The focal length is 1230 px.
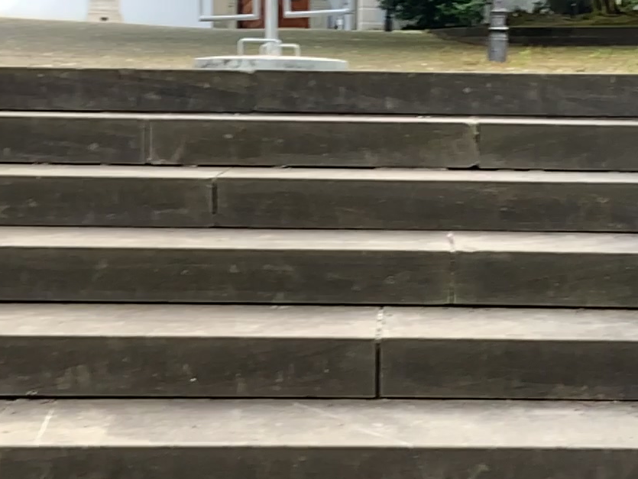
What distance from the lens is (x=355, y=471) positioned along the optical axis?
8.00ft

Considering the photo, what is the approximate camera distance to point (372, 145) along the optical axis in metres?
3.68

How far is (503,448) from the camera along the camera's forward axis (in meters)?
2.44

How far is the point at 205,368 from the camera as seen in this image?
276cm

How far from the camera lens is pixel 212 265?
123 inches

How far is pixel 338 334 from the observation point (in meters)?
2.85

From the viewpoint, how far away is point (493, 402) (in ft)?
8.48

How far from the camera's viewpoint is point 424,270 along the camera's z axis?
10.1 ft
